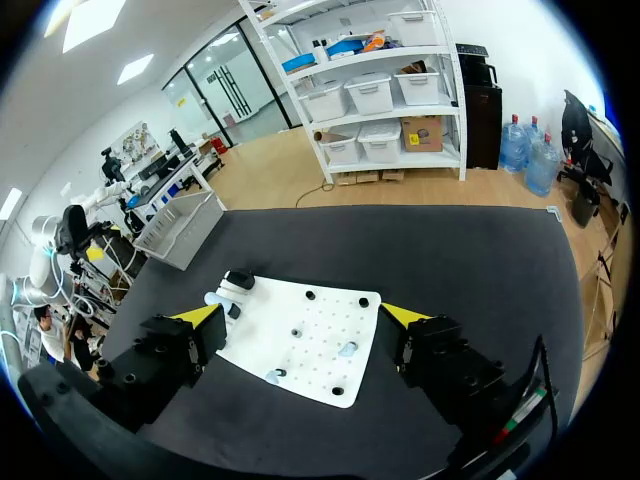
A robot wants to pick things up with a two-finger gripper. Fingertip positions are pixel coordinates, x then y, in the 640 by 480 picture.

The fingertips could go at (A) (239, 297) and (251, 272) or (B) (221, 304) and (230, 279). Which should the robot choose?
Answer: A

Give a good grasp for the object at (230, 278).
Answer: [[229, 293], [265, 276]]

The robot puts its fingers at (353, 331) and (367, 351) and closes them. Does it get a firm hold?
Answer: No

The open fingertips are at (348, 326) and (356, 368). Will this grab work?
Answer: Yes

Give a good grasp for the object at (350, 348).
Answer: [[340, 340], [357, 358]]

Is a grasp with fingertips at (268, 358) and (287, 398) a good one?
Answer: Yes

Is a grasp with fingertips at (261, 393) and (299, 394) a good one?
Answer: No

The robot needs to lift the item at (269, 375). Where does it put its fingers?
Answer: [[262, 376], [299, 377]]

